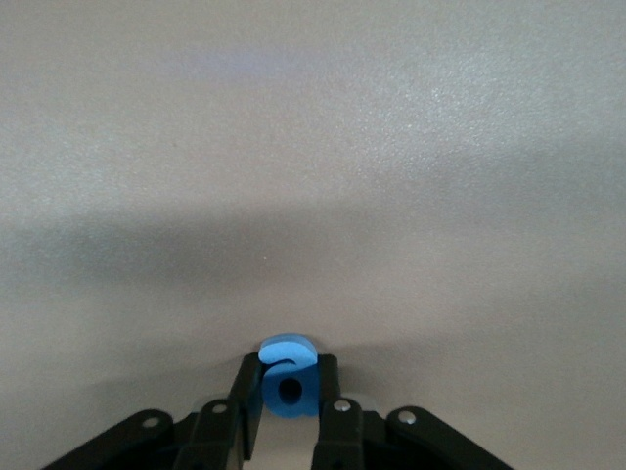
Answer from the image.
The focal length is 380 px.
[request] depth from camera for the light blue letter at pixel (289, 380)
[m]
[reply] Approximately 0.149 m.
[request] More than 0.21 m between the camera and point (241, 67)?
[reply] no
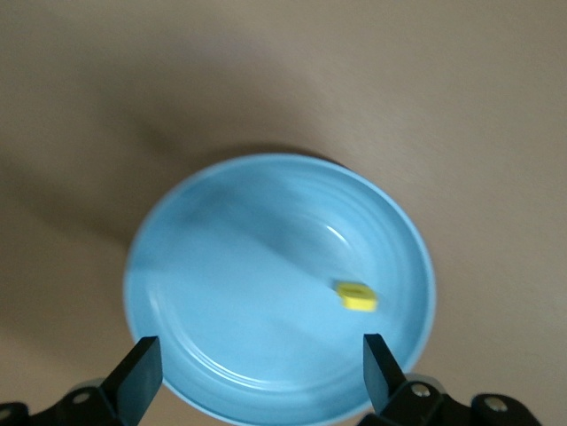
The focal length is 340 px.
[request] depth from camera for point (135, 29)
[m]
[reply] Approximately 0.198 m.
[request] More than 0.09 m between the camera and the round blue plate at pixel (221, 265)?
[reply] yes
